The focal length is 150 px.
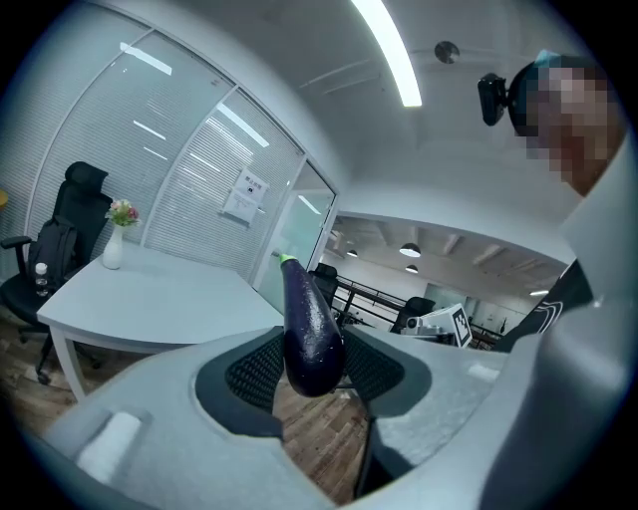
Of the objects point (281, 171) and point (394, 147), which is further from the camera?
point (394, 147)

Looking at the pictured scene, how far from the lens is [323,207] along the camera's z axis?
247.0 centimetres

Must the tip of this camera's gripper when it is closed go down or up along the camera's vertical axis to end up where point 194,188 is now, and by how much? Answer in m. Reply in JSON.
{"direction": "up", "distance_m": 0.597}

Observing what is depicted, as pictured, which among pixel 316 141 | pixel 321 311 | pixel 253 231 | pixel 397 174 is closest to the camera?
pixel 321 311

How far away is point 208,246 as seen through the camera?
1.202 m

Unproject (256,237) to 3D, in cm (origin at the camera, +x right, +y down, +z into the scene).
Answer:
(-68.5, -17.6, 158.2)

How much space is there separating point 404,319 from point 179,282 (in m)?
1.975

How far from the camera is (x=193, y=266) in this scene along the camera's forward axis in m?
0.974

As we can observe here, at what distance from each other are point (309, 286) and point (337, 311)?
7.226ft

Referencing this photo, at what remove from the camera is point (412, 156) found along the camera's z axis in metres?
2.084

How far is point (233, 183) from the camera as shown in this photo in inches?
48.59

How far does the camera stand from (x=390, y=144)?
2.344 m

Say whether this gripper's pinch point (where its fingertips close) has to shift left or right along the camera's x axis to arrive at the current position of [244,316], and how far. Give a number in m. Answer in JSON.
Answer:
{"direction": "left", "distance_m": 0.377}

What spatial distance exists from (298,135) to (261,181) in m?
0.837

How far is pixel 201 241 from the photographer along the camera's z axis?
1.143m

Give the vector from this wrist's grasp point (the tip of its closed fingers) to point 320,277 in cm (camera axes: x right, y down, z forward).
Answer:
(1.5, 29.3, 203.3)

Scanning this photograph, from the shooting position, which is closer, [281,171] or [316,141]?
[281,171]

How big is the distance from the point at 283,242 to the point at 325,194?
1.106 metres

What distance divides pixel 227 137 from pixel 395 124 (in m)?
2.546

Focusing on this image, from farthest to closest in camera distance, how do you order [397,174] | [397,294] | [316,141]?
[397,294]
[397,174]
[316,141]

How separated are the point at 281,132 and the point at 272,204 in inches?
34.13

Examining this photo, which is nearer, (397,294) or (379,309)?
(379,309)

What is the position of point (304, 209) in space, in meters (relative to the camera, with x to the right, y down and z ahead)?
(-0.212, -0.649, 2.162)

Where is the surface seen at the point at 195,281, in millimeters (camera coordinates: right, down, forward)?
(-759, 173, 769)

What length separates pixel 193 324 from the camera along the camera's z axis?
0.432 metres

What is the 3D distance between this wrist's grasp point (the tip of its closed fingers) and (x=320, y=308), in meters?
0.013

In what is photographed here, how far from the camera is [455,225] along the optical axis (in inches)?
58.01
